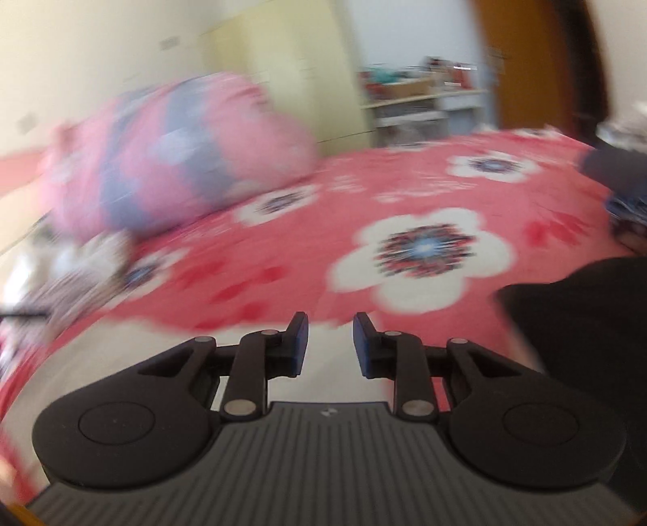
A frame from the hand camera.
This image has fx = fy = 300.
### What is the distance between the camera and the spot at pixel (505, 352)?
20.2 cm

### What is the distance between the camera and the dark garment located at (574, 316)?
12.9 cm

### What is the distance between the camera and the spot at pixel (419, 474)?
3.8 cm

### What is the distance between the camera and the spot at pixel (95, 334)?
38.6 cm

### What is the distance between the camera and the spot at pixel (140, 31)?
126.3 cm

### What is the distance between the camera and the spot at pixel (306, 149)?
98.2 cm

